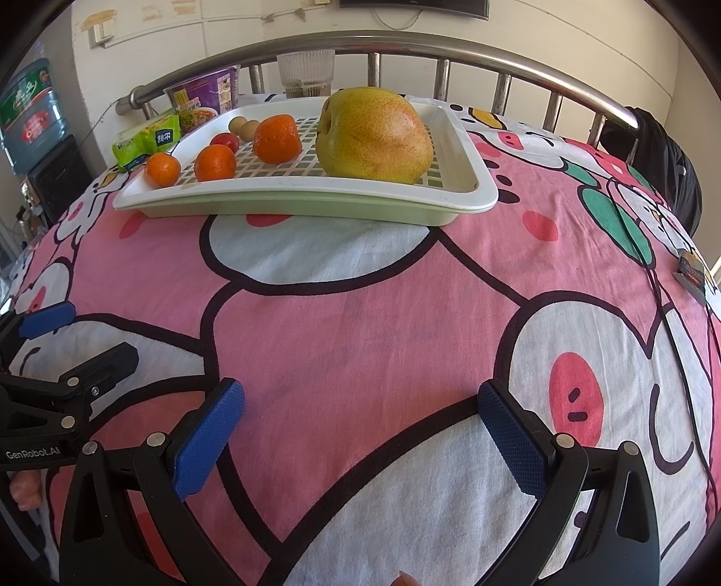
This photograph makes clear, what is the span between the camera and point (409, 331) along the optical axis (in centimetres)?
13.1

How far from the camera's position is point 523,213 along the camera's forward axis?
195 mm

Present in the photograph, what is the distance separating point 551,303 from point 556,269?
0.114 feet

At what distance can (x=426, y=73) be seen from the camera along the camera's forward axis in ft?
1.389

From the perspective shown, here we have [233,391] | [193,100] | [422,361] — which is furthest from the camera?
[193,100]

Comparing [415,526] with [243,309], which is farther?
[243,309]

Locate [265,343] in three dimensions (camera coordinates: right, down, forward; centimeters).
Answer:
(-4.5, 2.0, 12.7)

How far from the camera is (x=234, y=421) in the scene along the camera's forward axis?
9.8 cm

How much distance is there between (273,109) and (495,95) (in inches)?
18.27

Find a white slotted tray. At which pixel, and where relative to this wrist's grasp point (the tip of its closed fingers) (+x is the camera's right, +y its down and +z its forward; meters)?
[287, 198], offset (-0.041, -0.095, 0.018)

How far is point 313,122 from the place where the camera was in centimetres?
28.8

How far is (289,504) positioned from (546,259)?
20.8cm

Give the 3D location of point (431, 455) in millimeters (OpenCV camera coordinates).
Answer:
(29, 62, 96)

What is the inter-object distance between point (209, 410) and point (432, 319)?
0.108 m

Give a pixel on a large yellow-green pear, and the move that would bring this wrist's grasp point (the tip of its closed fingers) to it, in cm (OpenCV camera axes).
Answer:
(373, 135), offset (0.7, -12.6, 0.1)

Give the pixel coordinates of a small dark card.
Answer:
[691, 272]

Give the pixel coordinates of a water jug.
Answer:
(29, 113)

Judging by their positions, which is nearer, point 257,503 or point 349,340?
point 257,503

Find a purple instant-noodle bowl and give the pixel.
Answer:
[203, 96]

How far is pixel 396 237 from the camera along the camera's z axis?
0.170 metres

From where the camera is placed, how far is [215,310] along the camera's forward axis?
13.8 cm

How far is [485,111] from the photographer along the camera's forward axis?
45.9cm

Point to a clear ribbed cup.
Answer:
(306, 72)
